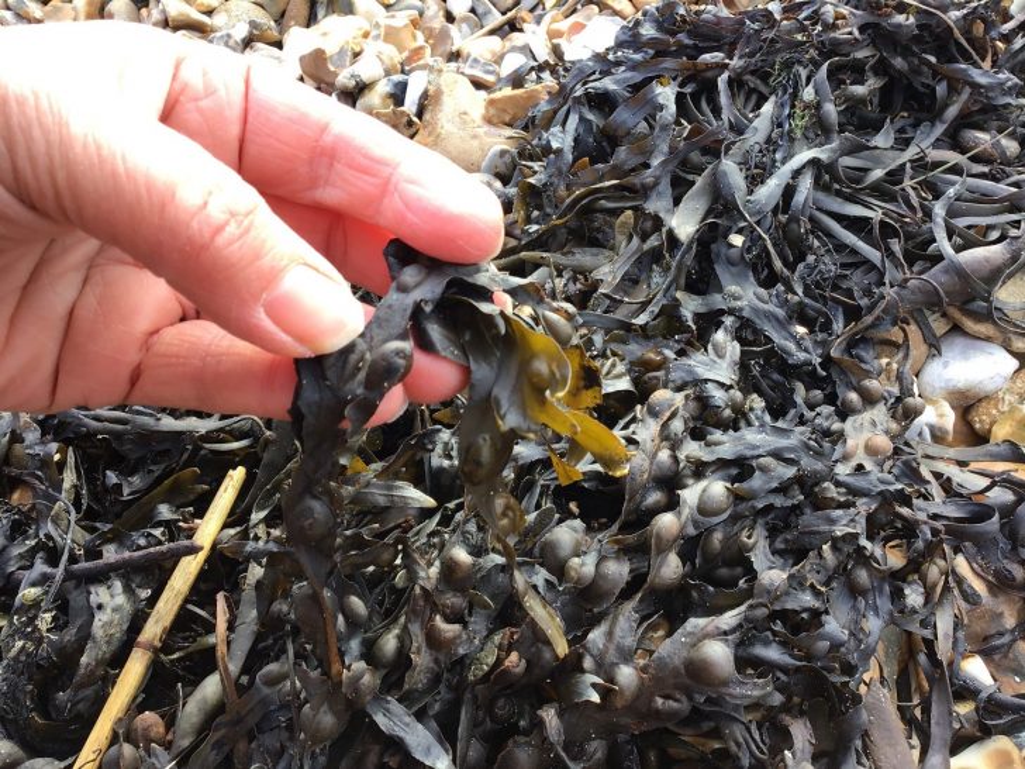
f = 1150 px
Input: Please work out how wide the beach stone at (965, 369) is. Answer in m.
Output: 0.030 m
Input: How wide is the small rock at (459, 121) from the gripper's point of view? Answer in m.
Output: 0.040 m
Input: Please estimate how far the beach stone at (965, 369) lies from the small rock at (459, 121). Answer in m.
Output: 0.214 m
